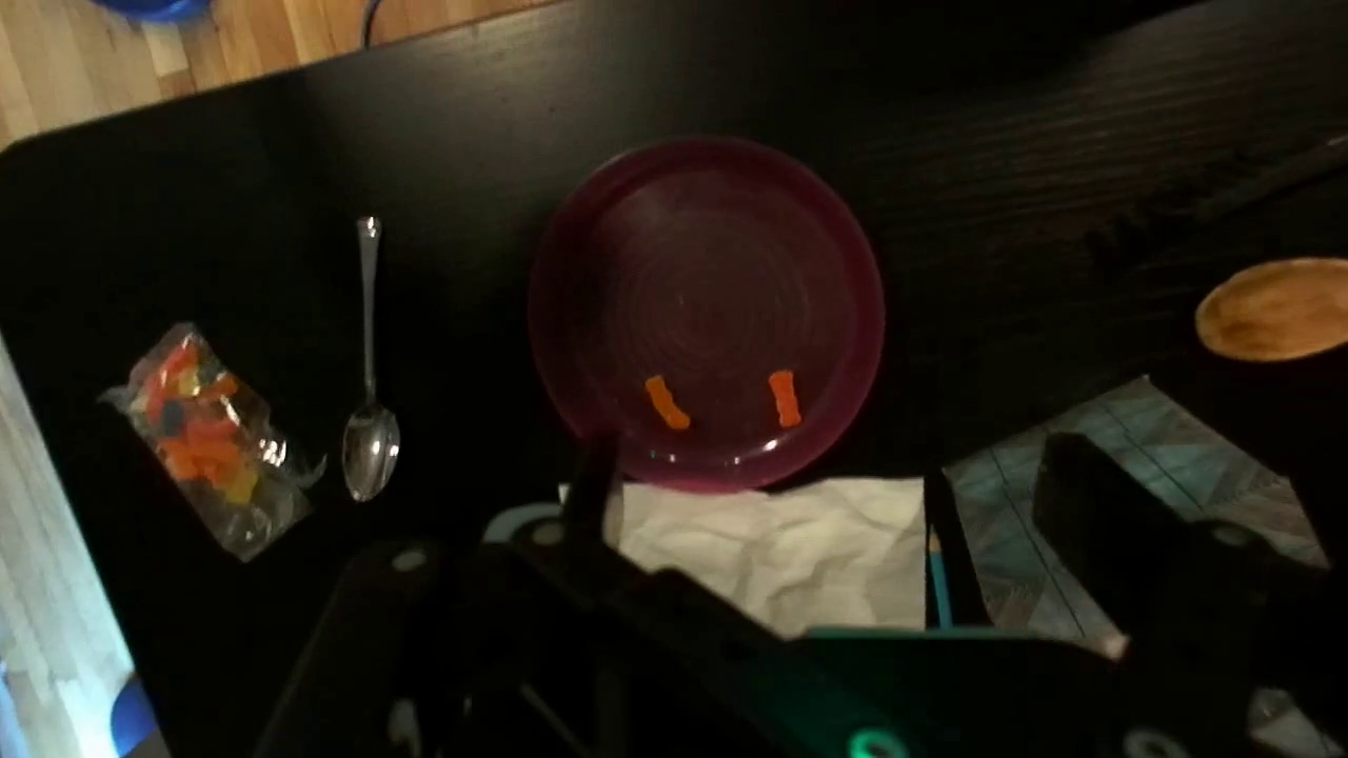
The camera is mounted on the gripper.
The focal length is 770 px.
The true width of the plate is 18.9 cm.
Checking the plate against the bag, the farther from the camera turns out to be the bag.
